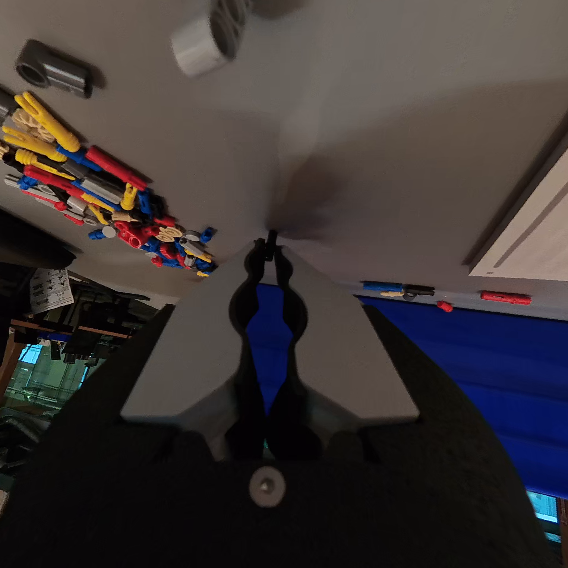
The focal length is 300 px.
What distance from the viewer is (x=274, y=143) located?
0.310 ft

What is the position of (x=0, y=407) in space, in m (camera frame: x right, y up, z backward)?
(-4.052, -1.750, -4.148)

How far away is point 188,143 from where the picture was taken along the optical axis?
0.101 m

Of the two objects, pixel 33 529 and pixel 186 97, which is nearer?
pixel 33 529

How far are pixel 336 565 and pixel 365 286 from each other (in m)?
0.167

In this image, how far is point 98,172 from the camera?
0.125 metres

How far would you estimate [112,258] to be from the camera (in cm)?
25.2

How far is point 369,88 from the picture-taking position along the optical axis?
0.238 ft

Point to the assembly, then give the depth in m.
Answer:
(221, 22), 0.047 m

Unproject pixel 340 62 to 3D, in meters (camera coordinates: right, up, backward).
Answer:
(0.013, 0.050, -0.067)

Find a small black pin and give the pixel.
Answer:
[270,240]

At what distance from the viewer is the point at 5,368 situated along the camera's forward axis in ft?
12.219

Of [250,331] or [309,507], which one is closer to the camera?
[309,507]

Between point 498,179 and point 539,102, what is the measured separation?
0.027m

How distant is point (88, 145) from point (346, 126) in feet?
0.314

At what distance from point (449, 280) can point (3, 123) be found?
8.36 inches

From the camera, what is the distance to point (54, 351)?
4275mm

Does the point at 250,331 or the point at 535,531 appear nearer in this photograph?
the point at 535,531

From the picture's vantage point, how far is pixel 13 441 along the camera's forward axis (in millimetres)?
4011
